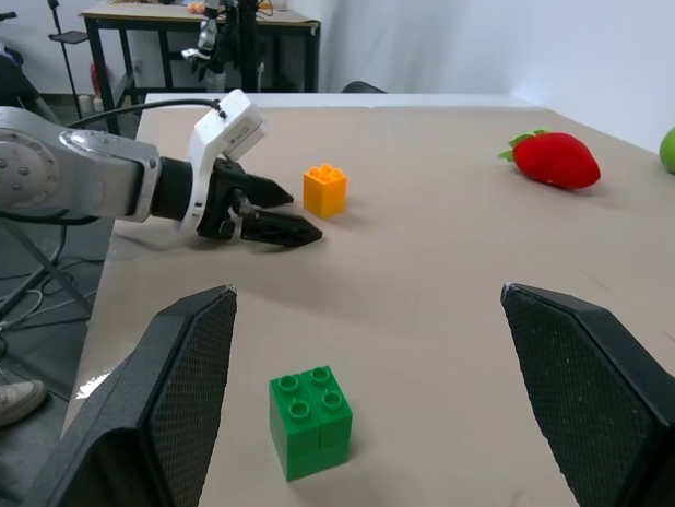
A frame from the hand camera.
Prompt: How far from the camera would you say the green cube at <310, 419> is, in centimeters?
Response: 18.3

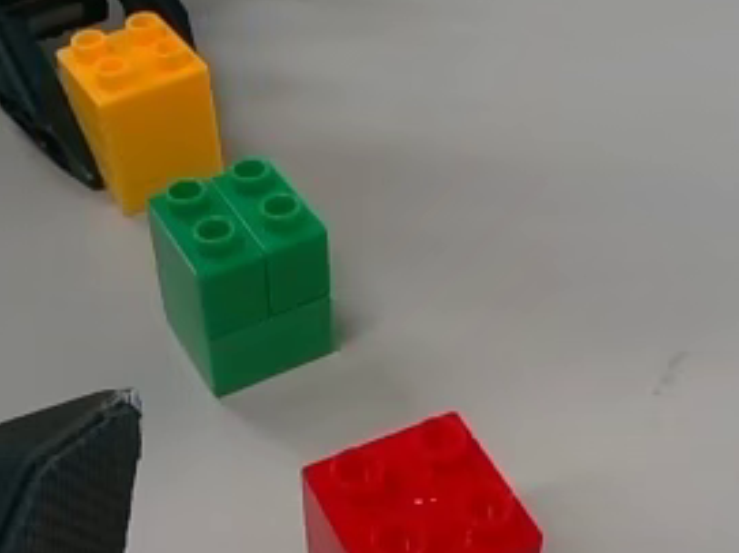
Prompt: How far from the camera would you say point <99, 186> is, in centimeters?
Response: 29.1

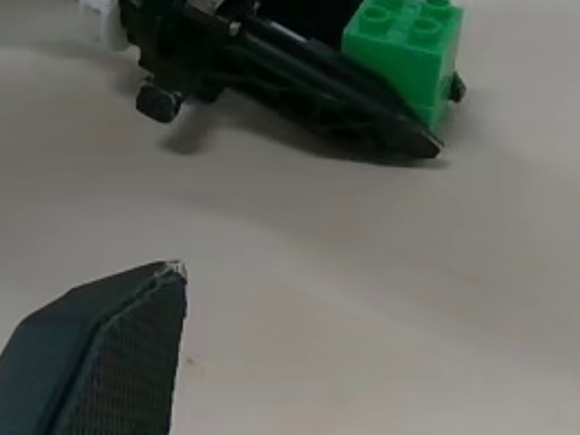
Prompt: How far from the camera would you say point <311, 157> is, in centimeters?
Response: 27.0

